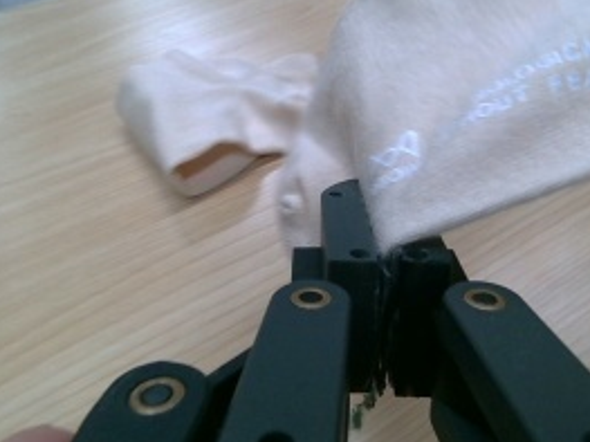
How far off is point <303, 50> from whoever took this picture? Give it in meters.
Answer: 0.292 meters
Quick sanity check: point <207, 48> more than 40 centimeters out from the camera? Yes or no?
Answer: no
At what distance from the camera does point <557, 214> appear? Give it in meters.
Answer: 0.179 meters
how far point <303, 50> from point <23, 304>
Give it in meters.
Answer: 0.202 meters
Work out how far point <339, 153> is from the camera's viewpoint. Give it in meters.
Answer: 0.151 meters
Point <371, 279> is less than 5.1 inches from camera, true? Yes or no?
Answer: yes
